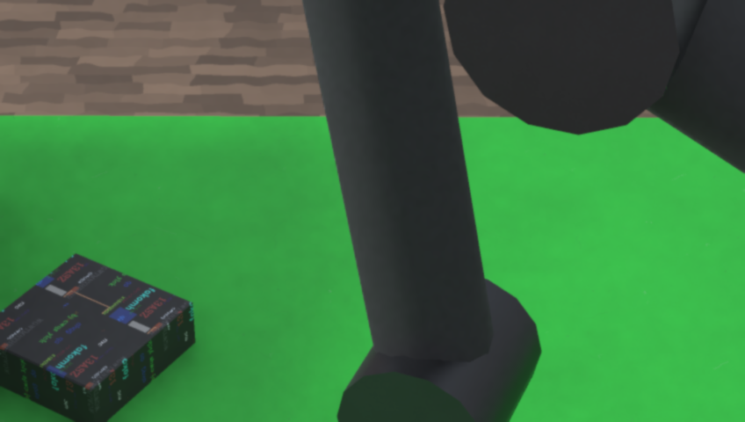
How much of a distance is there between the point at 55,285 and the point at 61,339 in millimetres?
46

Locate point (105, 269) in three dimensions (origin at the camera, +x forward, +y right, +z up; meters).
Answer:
(1.006, -0.142, -0.031)

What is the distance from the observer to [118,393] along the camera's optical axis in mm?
951

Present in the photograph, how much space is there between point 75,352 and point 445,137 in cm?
36.8

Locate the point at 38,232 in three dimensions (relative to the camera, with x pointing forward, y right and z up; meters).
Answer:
(1.081, -0.191, -0.012)

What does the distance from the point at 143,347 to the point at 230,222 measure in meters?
0.149

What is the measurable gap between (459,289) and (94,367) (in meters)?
0.325

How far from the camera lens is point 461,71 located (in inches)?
100.71

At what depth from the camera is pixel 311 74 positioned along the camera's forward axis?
2.552 m

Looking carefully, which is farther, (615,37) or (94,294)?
(94,294)

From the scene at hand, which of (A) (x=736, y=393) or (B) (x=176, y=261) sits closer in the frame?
(A) (x=736, y=393)

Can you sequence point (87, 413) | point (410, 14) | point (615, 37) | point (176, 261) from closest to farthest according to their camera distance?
point (615, 37), point (410, 14), point (87, 413), point (176, 261)

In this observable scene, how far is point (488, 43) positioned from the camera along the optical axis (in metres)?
0.459

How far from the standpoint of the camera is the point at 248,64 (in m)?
2.571

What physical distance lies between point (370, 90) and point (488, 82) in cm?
15.9

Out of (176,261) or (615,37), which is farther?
(176,261)

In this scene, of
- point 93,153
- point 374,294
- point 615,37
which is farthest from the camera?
point 93,153

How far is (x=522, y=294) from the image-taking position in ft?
3.399

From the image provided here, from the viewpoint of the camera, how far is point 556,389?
0.972 meters

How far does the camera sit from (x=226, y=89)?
2.520 meters

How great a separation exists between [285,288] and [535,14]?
0.603 meters

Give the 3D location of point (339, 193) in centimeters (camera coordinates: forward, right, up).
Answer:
(111.3, -1.9, 1.0)

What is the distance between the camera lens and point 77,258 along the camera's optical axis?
101.5 centimetres
